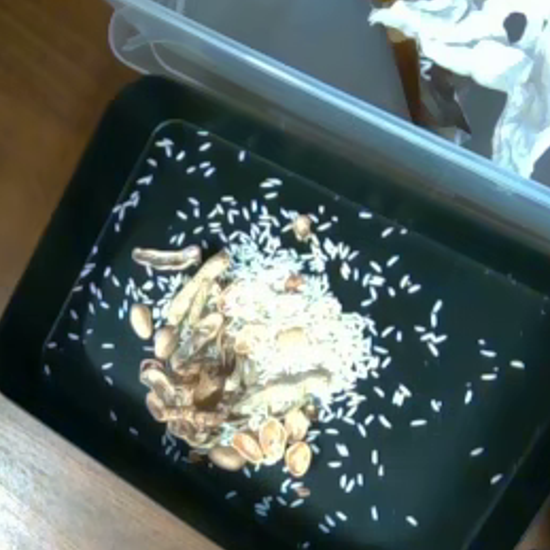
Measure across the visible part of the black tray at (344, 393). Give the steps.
Actual span: about 28.1 cm
Edges: (44, 238), (544, 496)
Apparent span = sqrt((544 - 44)^2 + (496 - 238)^2) = 563 px
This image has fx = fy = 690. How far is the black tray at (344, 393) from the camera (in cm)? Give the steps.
Distance from the camera = focal length * actual span / apparent span = 690 * 28.1 / 563 = 34.4 cm
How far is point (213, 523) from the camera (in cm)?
36.4
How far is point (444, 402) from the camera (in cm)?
33.5
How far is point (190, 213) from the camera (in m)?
0.38
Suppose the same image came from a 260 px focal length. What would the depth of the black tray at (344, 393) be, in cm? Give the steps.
Distance from the camera = focal length * actual span / apparent span = 260 * 28.1 / 563 = 13.0 cm
